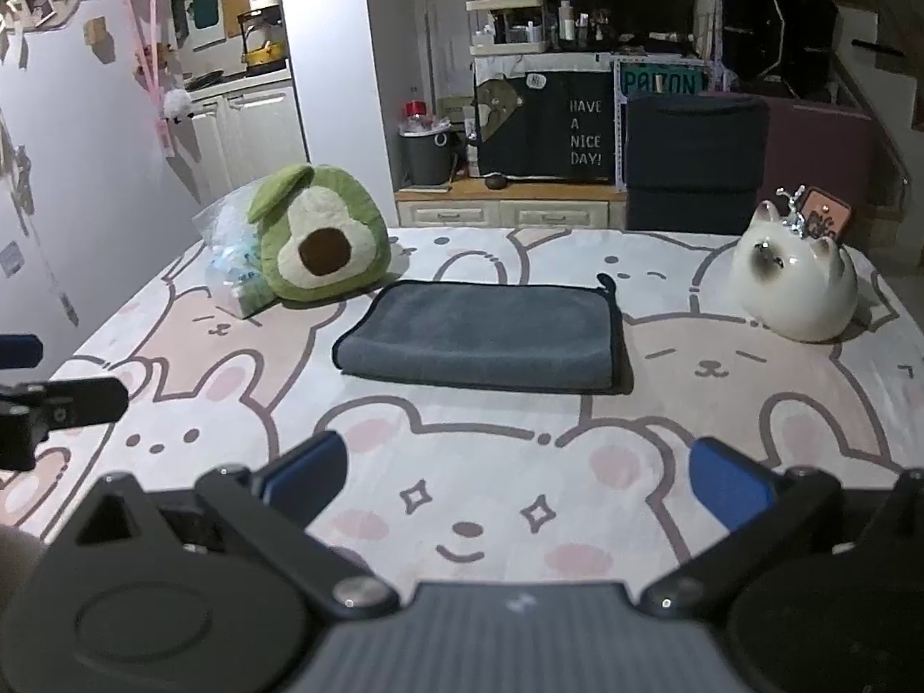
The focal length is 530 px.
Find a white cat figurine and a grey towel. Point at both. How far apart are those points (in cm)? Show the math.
White cat figurine: at (796, 284), depth ~ 52.0 cm
Grey towel: at (529, 338), depth ~ 56.5 cm
Gap in the image plane ~ 29.4 cm
Depth gap = 56.5 - 52.0 = 4.5 cm
Straight-line distance = sqrt(gap in the image plane**2 + depth gap**2) = sqrt(29.4**2 + 4.5**2) = 29.7 cm
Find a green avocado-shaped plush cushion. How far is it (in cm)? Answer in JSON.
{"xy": [324, 239], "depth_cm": 64.9}
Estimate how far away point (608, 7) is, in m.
2.01
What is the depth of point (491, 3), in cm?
195.6
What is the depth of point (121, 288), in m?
0.99
